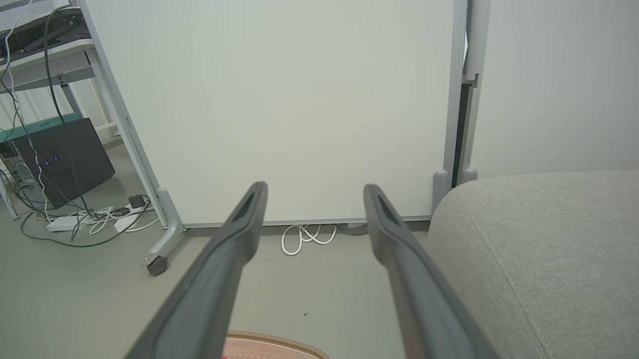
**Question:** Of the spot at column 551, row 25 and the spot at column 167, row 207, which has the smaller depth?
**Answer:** the spot at column 551, row 25

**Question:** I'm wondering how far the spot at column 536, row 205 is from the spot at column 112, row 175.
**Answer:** about 2625 millimetres

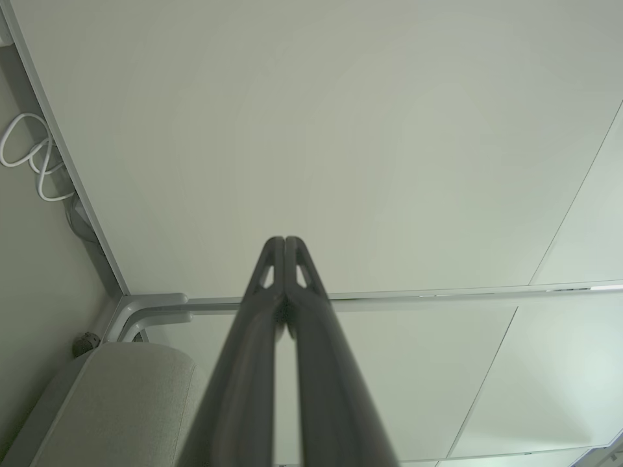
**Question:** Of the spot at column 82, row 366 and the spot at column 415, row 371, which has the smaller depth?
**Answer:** the spot at column 82, row 366

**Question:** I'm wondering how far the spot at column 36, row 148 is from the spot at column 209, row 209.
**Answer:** about 390 millimetres

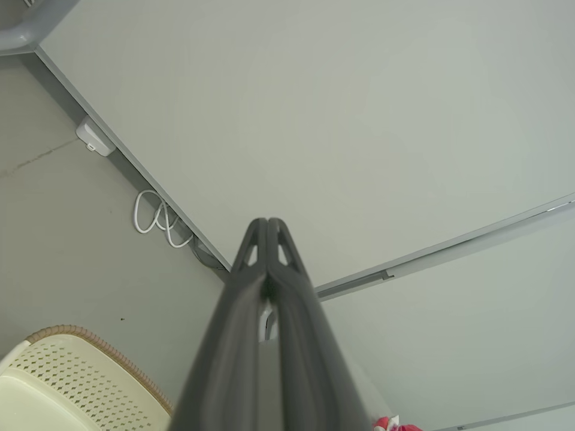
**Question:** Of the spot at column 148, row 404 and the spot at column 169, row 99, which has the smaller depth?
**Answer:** the spot at column 148, row 404

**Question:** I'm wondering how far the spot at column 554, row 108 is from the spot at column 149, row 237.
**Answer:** about 1005 millimetres

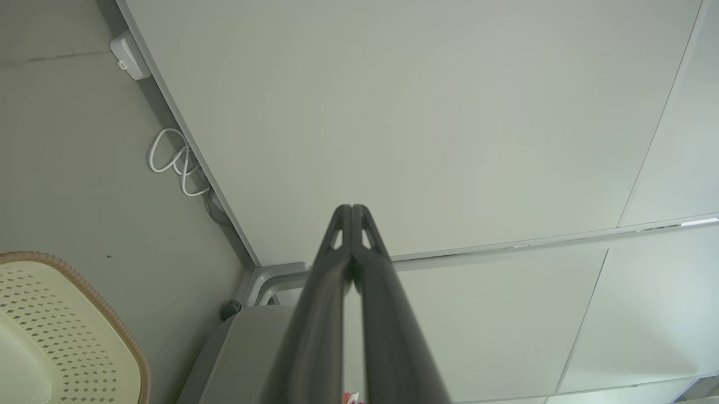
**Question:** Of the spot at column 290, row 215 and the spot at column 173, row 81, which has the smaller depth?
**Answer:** the spot at column 173, row 81

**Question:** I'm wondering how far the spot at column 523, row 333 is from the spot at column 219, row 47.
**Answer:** about 1436 millimetres

